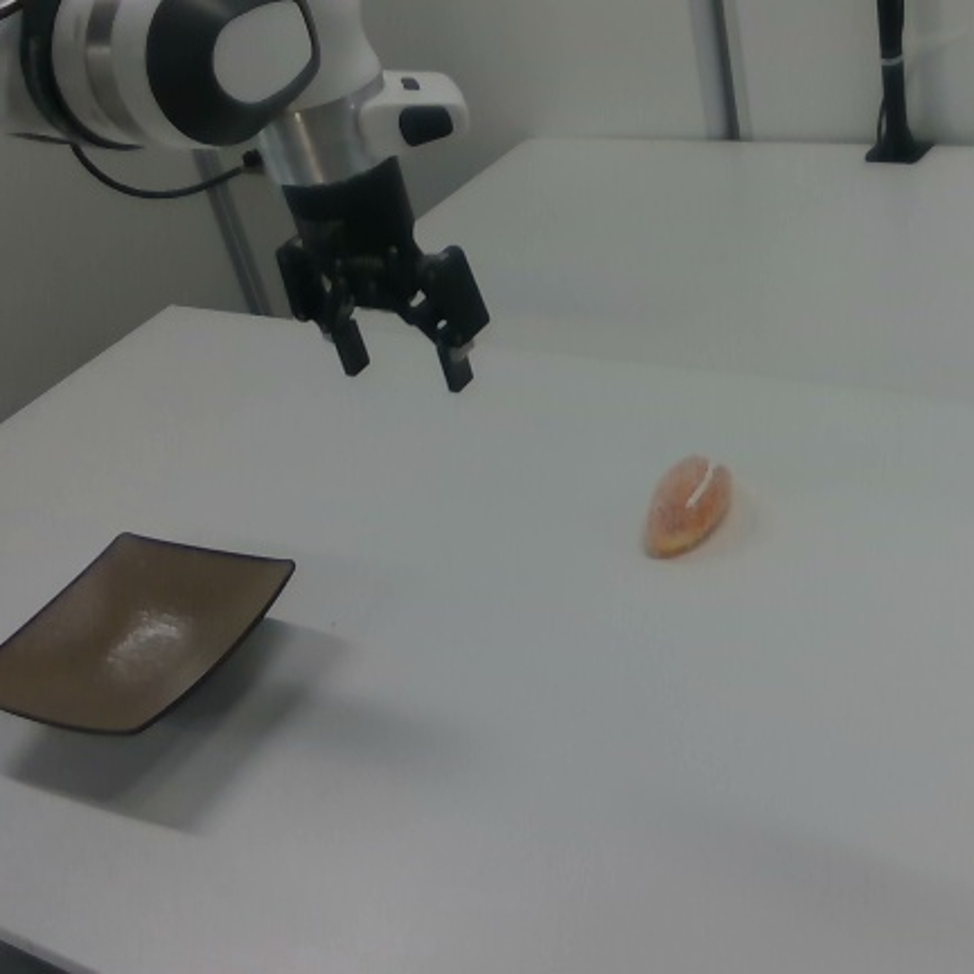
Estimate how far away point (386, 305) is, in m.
0.90
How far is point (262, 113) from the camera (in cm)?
73.9
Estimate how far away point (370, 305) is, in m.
0.91
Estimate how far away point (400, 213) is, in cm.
86.8
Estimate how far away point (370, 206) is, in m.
0.85
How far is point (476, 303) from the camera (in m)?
0.89
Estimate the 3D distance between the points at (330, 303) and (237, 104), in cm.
21.9
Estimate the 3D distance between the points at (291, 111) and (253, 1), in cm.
9.1
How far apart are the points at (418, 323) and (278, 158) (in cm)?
13.9
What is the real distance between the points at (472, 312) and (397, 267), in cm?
5.7
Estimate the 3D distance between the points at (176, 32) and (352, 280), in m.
0.24
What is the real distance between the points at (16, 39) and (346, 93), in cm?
17.8
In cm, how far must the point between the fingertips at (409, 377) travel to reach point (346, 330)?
5.6
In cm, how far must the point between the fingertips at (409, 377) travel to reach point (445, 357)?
5.9
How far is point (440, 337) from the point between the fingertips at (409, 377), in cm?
7.2
